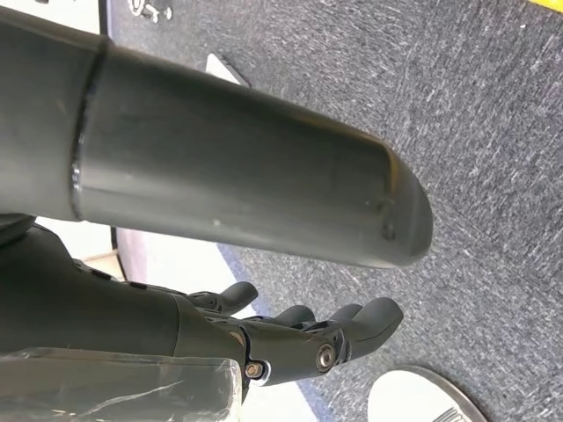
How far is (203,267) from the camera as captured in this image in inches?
69.10

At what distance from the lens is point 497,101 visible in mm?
604

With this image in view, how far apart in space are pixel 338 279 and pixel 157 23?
1459 mm

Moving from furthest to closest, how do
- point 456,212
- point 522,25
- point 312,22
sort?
point 312,22 → point 456,212 → point 522,25

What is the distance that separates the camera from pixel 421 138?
733mm

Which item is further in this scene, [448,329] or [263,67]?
[263,67]

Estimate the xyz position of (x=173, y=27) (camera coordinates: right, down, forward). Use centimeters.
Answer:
(-45.1, -77.2, 160.9)

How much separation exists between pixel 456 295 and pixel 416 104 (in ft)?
1.259

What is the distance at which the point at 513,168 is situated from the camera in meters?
0.601

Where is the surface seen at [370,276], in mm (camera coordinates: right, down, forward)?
(219, 160, 917)

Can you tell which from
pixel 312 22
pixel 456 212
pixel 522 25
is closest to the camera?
pixel 522 25

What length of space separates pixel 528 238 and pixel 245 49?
3.135 feet

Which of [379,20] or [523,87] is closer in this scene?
[523,87]

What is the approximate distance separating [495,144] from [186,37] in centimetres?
130.1

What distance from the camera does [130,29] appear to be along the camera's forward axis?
2.063m

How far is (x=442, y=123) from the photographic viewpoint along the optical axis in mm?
689

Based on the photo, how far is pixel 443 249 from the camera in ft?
2.410

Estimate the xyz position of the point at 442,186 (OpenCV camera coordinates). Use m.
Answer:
(0.309, -0.046, 0.713)

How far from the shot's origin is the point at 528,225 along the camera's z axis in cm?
59.7

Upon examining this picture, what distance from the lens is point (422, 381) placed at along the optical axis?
81.1cm

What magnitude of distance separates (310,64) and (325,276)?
566 millimetres

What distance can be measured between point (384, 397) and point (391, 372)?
0.271 feet

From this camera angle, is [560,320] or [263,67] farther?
[263,67]
